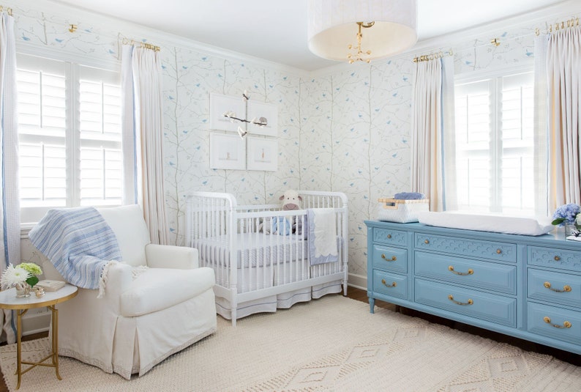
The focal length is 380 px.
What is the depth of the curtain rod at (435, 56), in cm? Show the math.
Edge pixels: (412, 60), (452, 52)
Actual span ≈ 36.8 cm
Span in pixels = √((452 − 412)² + (60 − 52)²) = 41 px
Depth = focal length × actual span ÷ span in pixels = 380 × 36.8 ÷ 41 = 341.1 cm
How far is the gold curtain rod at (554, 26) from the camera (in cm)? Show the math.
Edge pixels: (534, 32), (579, 20)
Actual span ≈ 32.9 cm
Span in pixels = √((579 − 534)² + (32 − 20)²) = 47 px
Depth = focal length × actual span ÷ span in pixels = 380 × 32.9 ÷ 47 = 266.0 cm
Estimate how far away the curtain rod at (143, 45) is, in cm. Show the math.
Edge pixels: (122, 40), (160, 49)
Actual span ≈ 33.5 cm
Span in pixels = √((160 − 122)² + (49 − 40)²) = 39 px
Depth = focal length × actual span ÷ span in pixels = 380 × 33.5 ÷ 39 = 326.4 cm
